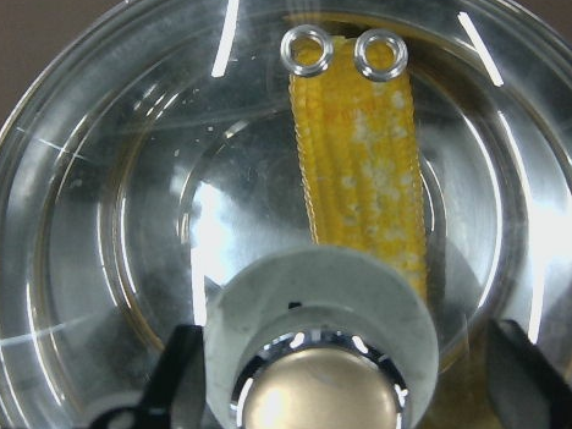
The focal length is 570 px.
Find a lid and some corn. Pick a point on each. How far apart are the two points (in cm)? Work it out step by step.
Lid: pixel (142, 177), depth ≈ 27.8 cm
Corn: pixel (353, 120), depth ≈ 22.7 cm
Offset across the image ≈ 10.2 cm
Depth offset = 27.8 − 22.7 = 5.1 cm
Total distance = √(offset across the image² + depth offset²) = √(10.2² + 5.1²) = 11.4 cm
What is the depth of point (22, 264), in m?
0.206
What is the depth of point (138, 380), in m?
0.248
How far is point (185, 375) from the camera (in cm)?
12.7
